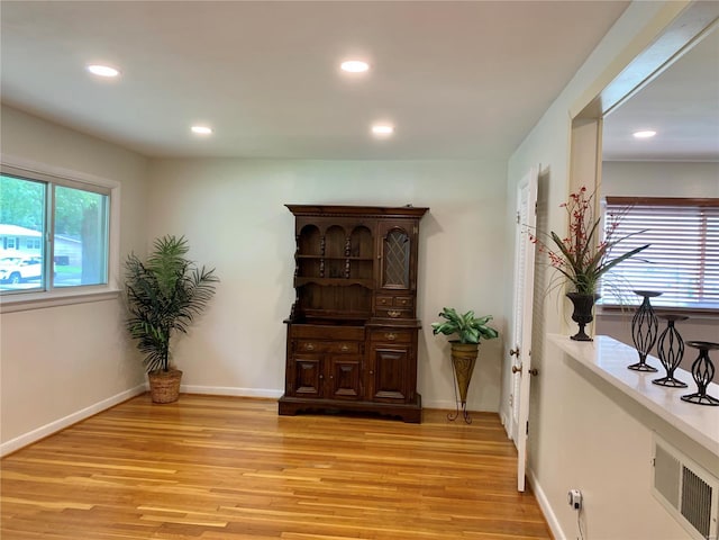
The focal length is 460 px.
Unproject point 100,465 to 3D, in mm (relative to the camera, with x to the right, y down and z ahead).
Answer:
(-1858, 1398, 3320)

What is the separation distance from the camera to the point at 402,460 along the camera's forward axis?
11.6 ft

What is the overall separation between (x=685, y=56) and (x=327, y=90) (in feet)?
6.15

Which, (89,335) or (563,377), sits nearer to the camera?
(563,377)

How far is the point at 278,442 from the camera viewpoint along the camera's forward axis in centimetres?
381

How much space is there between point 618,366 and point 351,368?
296cm

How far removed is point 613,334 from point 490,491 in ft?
7.98

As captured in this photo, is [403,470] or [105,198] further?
[105,198]

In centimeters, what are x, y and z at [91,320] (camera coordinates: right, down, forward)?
(-248, 46, 428)

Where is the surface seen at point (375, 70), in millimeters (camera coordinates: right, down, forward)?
(88, -1077, 2500)

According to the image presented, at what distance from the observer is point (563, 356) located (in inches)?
99.4

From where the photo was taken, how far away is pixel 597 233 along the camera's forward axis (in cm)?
230

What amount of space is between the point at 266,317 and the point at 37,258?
212 centimetres

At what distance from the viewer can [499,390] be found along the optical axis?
4707mm

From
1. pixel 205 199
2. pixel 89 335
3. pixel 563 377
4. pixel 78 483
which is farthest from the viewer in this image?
pixel 205 199

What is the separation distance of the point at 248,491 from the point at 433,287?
2.63 m

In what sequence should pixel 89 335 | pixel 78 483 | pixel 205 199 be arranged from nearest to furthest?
pixel 78 483 → pixel 89 335 → pixel 205 199

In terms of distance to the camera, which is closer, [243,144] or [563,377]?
[563,377]

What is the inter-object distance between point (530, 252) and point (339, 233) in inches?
90.1

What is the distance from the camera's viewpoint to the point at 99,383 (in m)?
4.41

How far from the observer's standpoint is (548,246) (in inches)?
115

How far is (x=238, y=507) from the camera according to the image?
110 inches

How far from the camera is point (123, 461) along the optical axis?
3383mm
